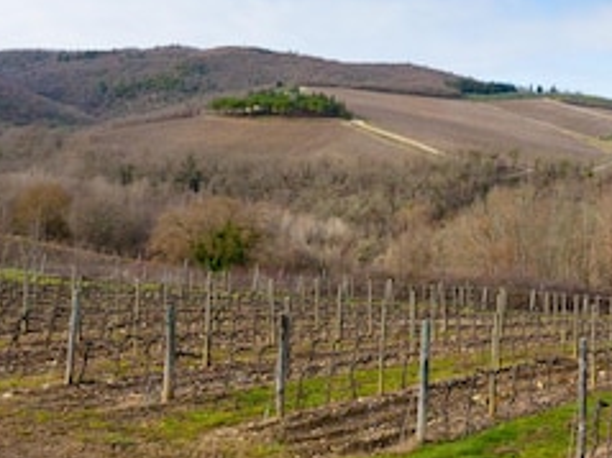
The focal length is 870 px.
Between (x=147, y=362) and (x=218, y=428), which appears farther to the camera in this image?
(x=147, y=362)

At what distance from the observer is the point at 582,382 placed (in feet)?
44.3

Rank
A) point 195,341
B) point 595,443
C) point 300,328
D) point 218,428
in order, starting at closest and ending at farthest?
point 595,443 < point 218,428 < point 195,341 < point 300,328

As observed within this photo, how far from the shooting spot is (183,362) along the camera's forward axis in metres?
24.2

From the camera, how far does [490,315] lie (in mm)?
40622

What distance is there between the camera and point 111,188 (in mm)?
75140

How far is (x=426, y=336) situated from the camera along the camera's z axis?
1559 centimetres

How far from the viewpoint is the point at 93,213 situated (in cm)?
7013

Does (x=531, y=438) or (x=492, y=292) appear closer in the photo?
(x=531, y=438)

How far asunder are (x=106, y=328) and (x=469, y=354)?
11400 mm

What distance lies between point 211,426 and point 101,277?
113ft

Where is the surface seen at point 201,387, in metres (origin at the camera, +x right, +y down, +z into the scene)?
(-2.18, 3.42, 19.98)

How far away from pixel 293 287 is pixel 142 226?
2151 centimetres

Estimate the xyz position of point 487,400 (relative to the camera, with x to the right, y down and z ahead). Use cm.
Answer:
(396, 369, 1875)

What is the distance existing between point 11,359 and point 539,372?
44.6 ft

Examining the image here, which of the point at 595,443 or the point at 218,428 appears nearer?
the point at 595,443

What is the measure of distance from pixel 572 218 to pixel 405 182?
1698 centimetres

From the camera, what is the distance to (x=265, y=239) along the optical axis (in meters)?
60.6

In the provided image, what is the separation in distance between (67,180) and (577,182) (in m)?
43.4

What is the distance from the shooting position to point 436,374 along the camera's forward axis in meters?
22.5

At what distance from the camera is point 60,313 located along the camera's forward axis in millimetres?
32840

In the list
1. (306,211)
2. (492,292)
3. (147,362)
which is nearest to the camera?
(147,362)

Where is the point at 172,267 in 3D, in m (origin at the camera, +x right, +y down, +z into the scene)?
(-8.23, 2.33, 57.84)
